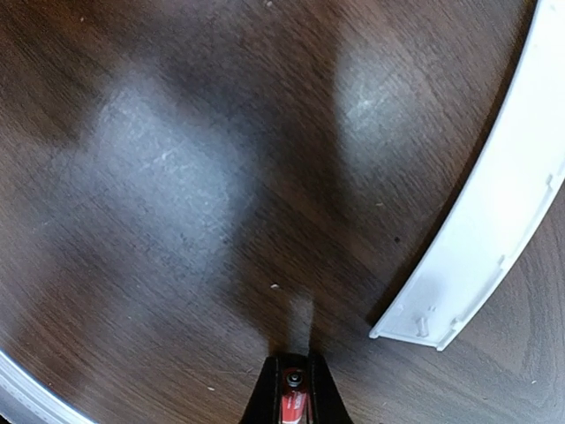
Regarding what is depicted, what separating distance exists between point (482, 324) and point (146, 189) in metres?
0.112

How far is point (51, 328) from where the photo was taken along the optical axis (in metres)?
0.106

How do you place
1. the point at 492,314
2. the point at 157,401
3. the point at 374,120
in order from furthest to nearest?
the point at 157,401 > the point at 492,314 > the point at 374,120

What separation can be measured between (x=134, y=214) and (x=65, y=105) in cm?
3.6

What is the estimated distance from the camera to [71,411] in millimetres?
162

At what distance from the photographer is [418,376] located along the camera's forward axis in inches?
3.78

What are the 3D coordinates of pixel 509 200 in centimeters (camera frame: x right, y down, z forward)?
(5.7, -0.2, 6.2)

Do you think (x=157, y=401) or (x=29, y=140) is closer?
(x=29, y=140)

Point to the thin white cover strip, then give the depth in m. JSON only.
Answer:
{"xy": [494, 213], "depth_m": 0.064}

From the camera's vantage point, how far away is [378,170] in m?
0.064

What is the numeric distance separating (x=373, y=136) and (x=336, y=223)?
22 millimetres

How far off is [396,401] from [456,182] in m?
0.098

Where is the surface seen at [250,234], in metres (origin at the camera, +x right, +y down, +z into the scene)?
(-0.009, 0.006, 0.073)

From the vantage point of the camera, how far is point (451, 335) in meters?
0.081

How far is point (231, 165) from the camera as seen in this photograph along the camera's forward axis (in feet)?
0.215

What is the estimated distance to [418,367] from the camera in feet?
0.306

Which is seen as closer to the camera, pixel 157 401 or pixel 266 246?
pixel 266 246

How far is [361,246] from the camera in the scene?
0.236 feet
